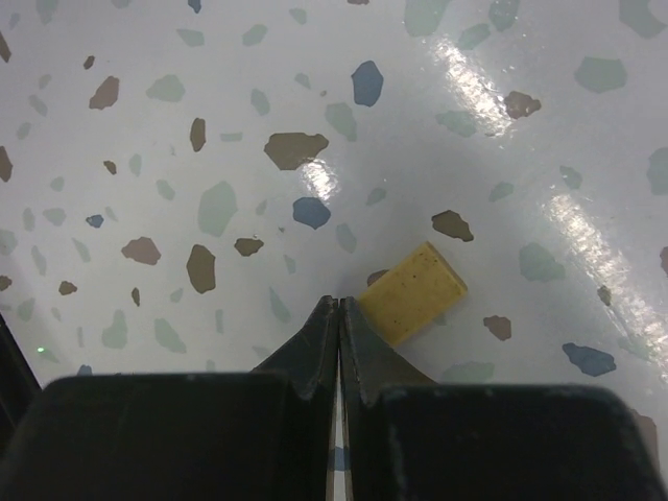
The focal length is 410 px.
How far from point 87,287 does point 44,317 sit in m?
0.037

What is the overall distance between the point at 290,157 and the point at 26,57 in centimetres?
15.6

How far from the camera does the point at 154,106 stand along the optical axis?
180 mm

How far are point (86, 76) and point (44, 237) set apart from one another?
0.277 ft

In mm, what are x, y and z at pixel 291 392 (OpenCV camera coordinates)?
(-5, 13, 40)

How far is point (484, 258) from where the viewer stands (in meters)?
0.141

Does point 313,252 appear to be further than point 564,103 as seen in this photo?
Yes

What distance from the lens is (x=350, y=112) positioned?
151 millimetres

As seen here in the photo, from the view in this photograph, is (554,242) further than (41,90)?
No

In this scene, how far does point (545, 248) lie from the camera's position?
5.28 inches

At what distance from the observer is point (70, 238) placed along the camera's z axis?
205mm

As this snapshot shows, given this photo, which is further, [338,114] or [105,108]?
[105,108]

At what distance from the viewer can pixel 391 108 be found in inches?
5.75

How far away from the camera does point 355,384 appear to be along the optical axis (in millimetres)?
73

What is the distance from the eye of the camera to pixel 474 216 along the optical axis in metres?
0.141

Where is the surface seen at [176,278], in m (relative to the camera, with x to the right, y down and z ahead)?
(-0.075, 0.010, 0.185)

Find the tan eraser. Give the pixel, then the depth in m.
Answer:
(414, 291), 0.140 m
